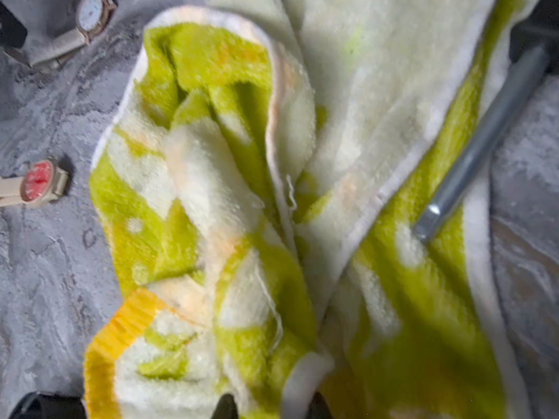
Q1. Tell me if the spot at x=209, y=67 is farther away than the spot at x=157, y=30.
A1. No.

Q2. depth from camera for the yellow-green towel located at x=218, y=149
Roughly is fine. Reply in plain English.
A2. Relative to the camera, the yellow-green towel located at x=218, y=149 sits at a depth of 14 centimeters.

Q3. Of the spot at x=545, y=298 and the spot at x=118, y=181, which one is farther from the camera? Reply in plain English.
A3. When the spot at x=118, y=181 and the spot at x=545, y=298 are compared by camera distance, the farther is the spot at x=118, y=181.

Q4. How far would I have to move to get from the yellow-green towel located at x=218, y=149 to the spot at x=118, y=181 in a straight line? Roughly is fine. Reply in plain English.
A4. Measured in 3D, the distance from the yellow-green towel located at x=218, y=149 to the spot at x=118, y=181 is 8 centimeters.

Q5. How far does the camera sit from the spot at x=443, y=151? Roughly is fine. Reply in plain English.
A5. From the lens, the spot at x=443, y=151 is about 12 centimeters away.

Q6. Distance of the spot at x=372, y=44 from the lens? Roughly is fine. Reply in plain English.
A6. From the viewpoint of this photo, the spot at x=372, y=44 is 15 centimeters away.

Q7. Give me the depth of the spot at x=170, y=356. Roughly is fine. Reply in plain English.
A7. As far as I can tell, the spot at x=170, y=356 is 15 centimeters from the camera.

